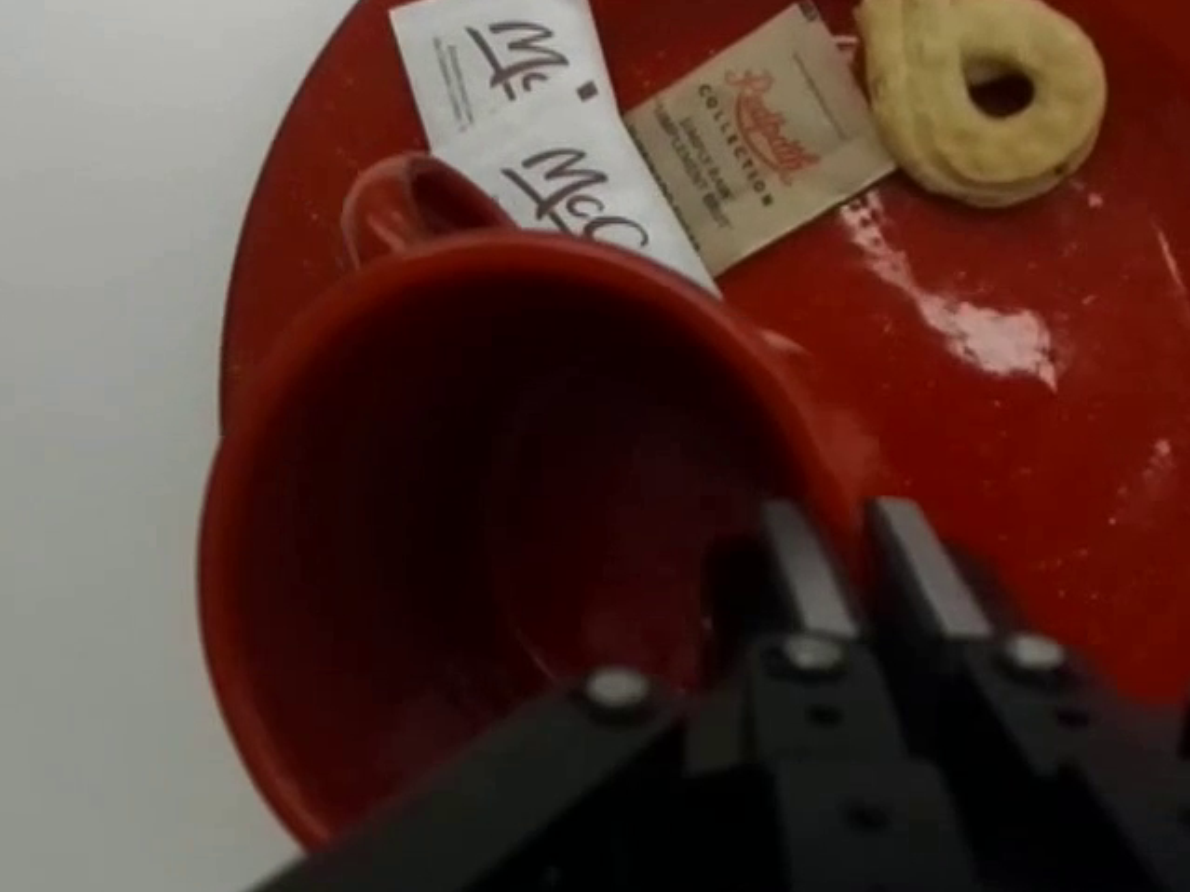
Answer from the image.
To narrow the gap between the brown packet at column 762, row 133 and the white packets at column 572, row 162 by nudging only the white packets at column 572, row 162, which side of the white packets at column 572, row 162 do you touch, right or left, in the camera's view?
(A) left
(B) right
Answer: A
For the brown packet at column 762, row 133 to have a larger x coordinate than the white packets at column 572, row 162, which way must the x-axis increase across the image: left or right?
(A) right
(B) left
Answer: A
